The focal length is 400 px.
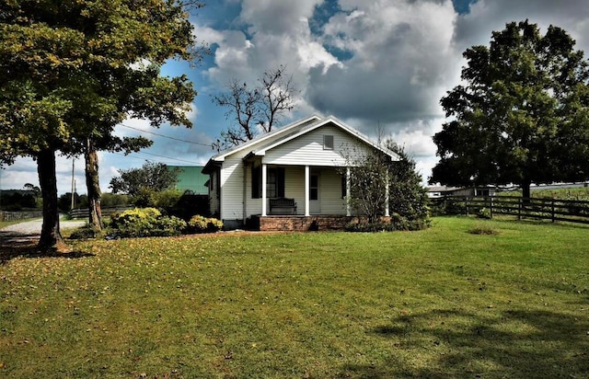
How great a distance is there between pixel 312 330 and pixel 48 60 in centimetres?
913

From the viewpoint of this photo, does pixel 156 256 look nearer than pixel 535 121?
Yes

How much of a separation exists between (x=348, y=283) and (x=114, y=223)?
14.6 meters

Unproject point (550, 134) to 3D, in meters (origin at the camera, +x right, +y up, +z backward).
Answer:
(17.43, 3.72, -27.16)

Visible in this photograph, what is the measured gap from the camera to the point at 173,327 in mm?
5691

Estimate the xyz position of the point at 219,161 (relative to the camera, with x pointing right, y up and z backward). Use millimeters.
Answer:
(-3765, 1409, -20047)

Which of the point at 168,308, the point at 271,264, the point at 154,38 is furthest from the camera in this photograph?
the point at 154,38

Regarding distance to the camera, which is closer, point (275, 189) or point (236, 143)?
point (275, 189)

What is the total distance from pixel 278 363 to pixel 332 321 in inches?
59.7

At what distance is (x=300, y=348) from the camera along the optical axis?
488 centimetres

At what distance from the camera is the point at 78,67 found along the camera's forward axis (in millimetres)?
10594

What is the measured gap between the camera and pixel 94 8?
10727 mm

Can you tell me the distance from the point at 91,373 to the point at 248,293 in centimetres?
333

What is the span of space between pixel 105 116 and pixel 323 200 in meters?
12.2

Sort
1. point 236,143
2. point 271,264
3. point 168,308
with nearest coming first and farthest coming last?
point 168,308
point 271,264
point 236,143

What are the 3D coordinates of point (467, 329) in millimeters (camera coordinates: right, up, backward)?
(2348, -1900, -5406)

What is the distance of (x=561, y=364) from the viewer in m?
4.33

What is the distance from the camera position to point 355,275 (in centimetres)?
869

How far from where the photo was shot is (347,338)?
5168 millimetres

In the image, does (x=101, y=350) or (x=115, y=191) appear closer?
(x=101, y=350)

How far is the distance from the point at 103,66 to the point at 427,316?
10.9 meters

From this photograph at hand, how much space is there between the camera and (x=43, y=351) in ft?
16.3

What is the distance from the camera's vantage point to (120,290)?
7.89 meters
